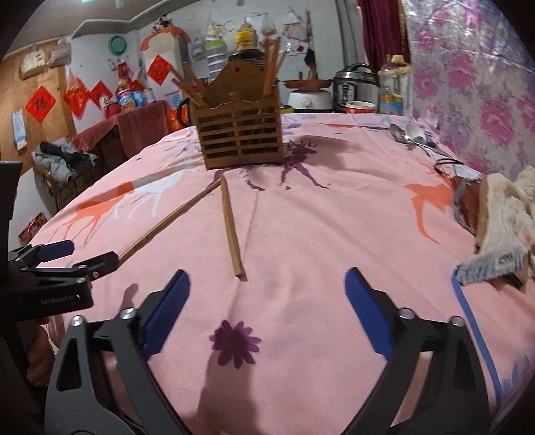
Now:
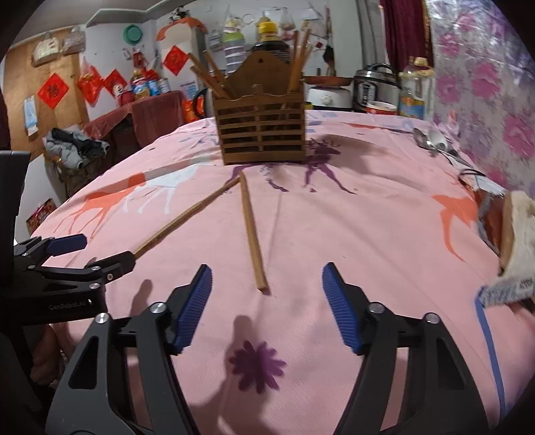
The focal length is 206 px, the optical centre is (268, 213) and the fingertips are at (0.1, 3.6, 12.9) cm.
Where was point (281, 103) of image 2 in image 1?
[257, 109]
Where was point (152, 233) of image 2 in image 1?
[141, 234]
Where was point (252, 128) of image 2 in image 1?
[231, 134]
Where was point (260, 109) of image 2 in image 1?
[237, 115]
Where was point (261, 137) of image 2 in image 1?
[240, 141]
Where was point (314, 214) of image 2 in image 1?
[288, 208]
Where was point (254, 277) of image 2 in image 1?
[232, 266]
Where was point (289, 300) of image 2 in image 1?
[263, 284]
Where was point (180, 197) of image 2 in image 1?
[166, 201]
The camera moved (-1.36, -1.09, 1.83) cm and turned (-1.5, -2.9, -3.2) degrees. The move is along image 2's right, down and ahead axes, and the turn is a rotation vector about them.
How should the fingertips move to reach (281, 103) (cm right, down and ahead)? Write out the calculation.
In image 1: (257, 109)
Lens distortion: too large to triangulate
Estimated depth ≈ 27.6 cm
Right of the camera ≈ 1.9 cm
Down from the camera ≈ -16.4 cm
From the fingertips = (right, down, depth) − fingertips = (1.9, -16.4, 27.6) − (0.1, 3.6, 12.9) = (1.8, -20.0, 14.7) cm
Between the fingers? no
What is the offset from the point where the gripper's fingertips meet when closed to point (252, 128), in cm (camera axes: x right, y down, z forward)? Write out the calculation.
In image 1: (231, 134)
Lens distortion: small
With the camera's turn undone = (231, 134) rotated by (1.5, 2.9, 3.2) degrees = (246, 127)
Parallax in x = 246 − 252 = -6 px, too small to triangulate
Estimated depth ≈ 30.9 cm
Right of the camera ≈ -2.4 cm
Down from the camera ≈ -13.6 cm
From the fingertips = (right, down, depth) − fingertips = (-2.4, -13.6, 30.9) − (0.1, 3.6, 12.9) = (-2.5, -17.2, 18.0) cm
Between the fingers? no
